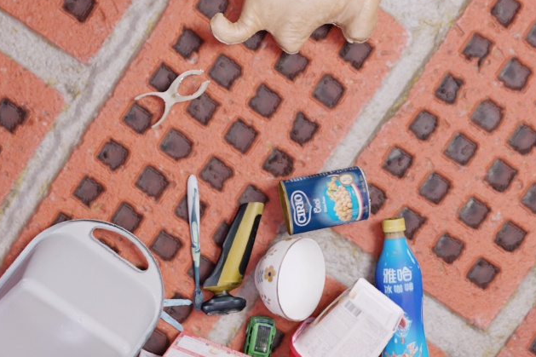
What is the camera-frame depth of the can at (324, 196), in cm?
104.5
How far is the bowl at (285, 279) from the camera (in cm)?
105.5
